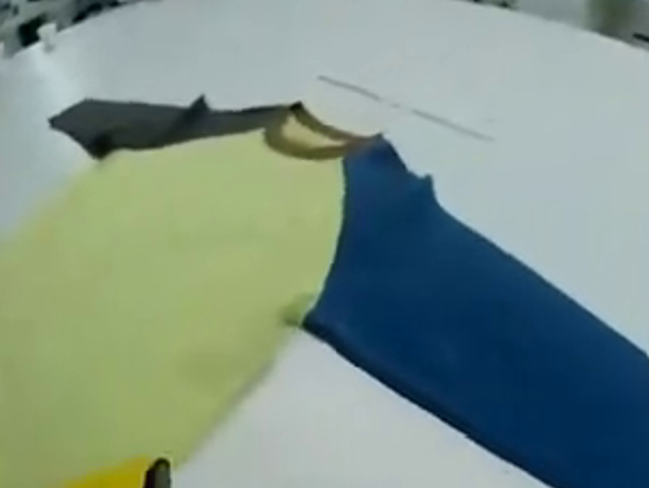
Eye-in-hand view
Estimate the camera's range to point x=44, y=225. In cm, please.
Looks like 40.9 cm.
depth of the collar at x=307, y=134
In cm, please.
46.5 cm from the camera.
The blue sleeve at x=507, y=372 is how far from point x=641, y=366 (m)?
Looks like 0.085 m.
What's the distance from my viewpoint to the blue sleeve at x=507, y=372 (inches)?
Depth: 9.1 in.
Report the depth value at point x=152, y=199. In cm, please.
Maybe 40.9 cm.
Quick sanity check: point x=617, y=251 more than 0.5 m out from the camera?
No
